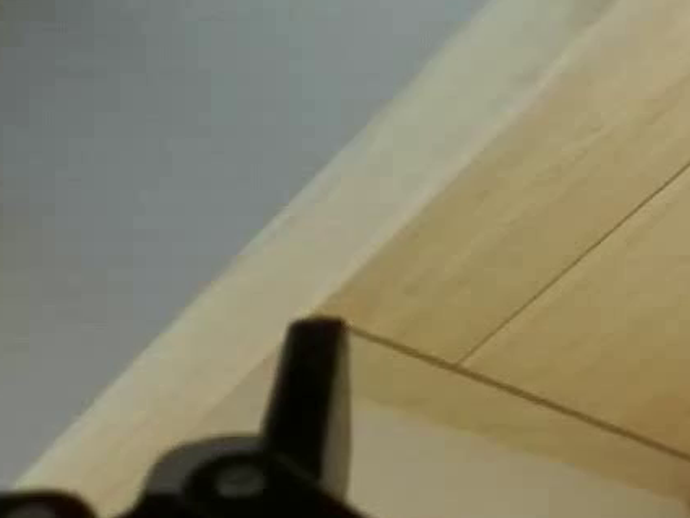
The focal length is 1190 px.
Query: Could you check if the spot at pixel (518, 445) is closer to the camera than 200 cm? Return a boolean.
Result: True
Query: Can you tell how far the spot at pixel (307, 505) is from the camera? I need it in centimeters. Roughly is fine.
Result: Depth: 11 cm.
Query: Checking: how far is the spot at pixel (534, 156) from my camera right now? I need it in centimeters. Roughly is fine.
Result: Depth: 70 cm.
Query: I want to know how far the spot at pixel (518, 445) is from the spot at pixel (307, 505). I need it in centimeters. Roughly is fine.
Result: About 85 cm, straight-line.
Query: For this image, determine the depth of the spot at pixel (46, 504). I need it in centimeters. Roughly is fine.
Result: About 11 cm.
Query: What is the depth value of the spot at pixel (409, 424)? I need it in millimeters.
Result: Maybe 878 mm.
